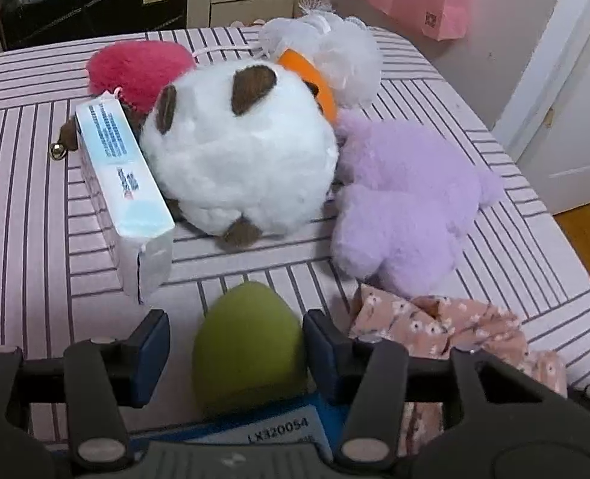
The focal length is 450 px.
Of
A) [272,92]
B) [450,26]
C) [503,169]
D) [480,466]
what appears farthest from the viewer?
[450,26]

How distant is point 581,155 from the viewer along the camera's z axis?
984 mm

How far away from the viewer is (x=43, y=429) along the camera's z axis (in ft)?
0.441

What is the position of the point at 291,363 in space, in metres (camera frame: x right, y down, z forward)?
(0.000, 0.037, 0.131)

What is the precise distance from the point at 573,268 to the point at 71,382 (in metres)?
0.273

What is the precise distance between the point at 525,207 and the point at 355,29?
15.4 centimetres

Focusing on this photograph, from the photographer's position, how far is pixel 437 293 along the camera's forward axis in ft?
0.685

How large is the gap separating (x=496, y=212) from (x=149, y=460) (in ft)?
0.811

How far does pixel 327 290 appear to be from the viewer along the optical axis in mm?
198

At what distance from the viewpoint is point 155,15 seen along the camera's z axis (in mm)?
712

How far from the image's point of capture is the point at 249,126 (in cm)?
15.7

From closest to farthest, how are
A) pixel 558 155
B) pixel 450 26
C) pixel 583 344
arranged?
1. pixel 583 344
2. pixel 450 26
3. pixel 558 155

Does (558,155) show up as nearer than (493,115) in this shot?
No

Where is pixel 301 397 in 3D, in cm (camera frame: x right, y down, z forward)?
(0.3, 4.9, 13.3)

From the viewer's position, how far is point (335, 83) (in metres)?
0.232

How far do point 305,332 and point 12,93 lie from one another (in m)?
0.234

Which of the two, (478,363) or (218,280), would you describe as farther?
(218,280)

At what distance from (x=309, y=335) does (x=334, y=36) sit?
18.1cm

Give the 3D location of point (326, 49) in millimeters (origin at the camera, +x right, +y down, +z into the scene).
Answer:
(20, -105, 235)

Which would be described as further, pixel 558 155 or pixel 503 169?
pixel 558 155

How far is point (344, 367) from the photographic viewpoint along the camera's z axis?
0.109 m

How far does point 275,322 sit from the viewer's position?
0.458 feet

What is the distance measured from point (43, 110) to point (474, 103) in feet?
2.644
